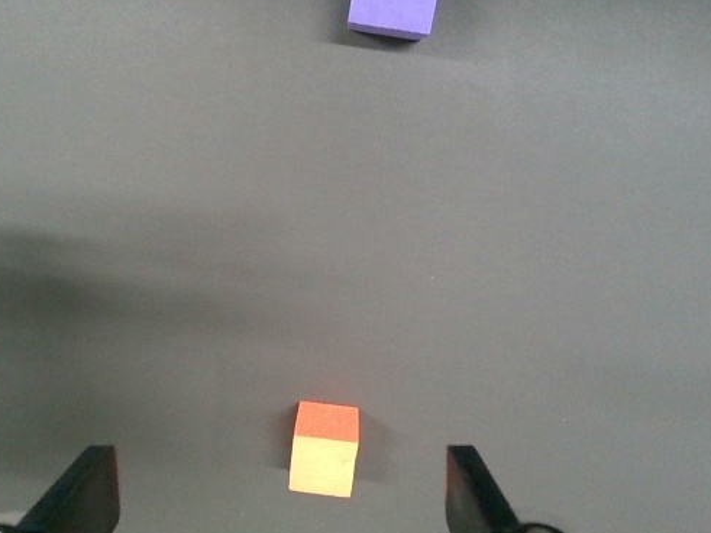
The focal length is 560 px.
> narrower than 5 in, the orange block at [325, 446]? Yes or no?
Yes
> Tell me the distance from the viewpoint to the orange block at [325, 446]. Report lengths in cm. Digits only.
52
